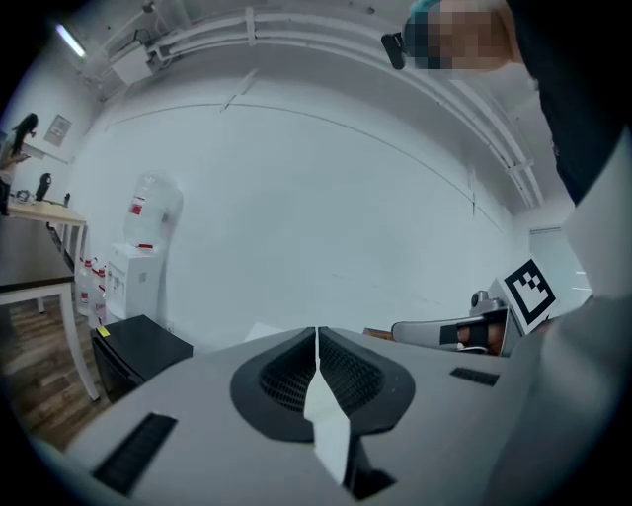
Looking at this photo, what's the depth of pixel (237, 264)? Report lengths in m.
0.834 meters
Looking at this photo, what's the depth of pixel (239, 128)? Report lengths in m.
0.845 meters
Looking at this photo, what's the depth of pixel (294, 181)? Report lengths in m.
0.878 meters
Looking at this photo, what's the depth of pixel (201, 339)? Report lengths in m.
0.792 meters
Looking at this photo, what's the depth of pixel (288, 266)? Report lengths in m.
0.864 meters
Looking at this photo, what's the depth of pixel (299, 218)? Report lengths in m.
0.875 meters
